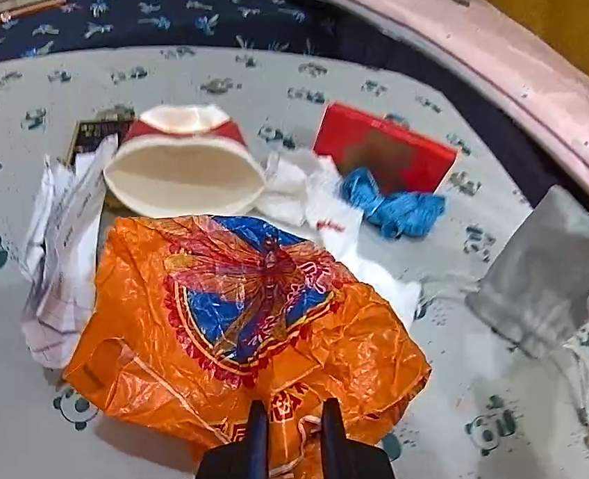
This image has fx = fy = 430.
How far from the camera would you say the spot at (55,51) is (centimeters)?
The camera is 45.5 cm from the spot at (55,51).

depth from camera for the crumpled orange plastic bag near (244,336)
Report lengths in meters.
0.127 m.

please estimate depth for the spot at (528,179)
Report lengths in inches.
Estimated at 24.0 in.

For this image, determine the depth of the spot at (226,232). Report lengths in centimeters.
About 14.9 cm.

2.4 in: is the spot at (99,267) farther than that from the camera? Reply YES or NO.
YES

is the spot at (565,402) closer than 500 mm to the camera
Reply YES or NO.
YES

